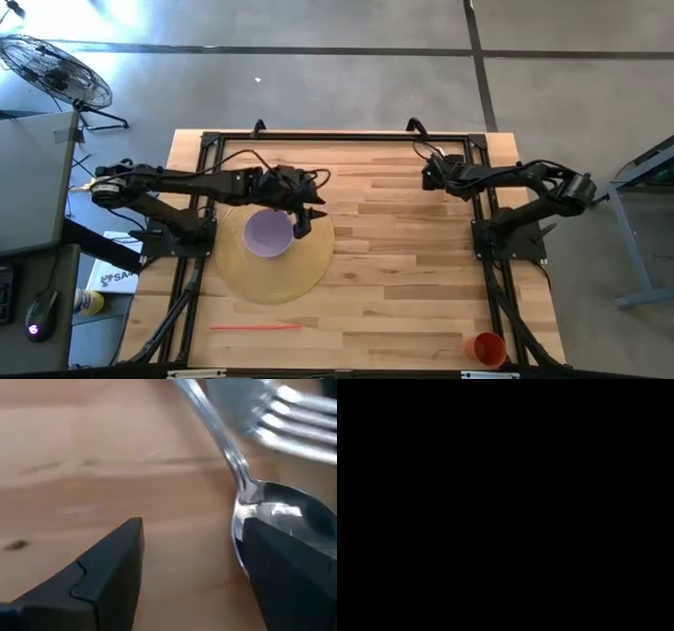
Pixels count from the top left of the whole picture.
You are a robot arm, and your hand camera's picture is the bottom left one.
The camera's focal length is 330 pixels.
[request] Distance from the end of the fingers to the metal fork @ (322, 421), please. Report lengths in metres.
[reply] Approximately 0.060 m
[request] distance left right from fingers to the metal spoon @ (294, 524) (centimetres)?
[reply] Right 3.3 cm
